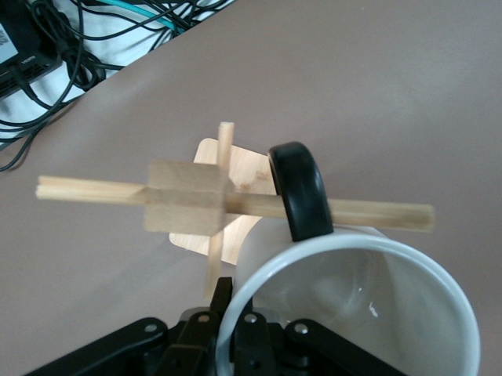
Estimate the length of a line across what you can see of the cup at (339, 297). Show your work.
True size ~ 9.3 cm
Endpoints: (233, 297), (465, 297)
Apparent size = 465 - 233 = 232 px
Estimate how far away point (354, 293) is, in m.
0.197
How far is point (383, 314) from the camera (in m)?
0.176
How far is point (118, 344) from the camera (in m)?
0.103
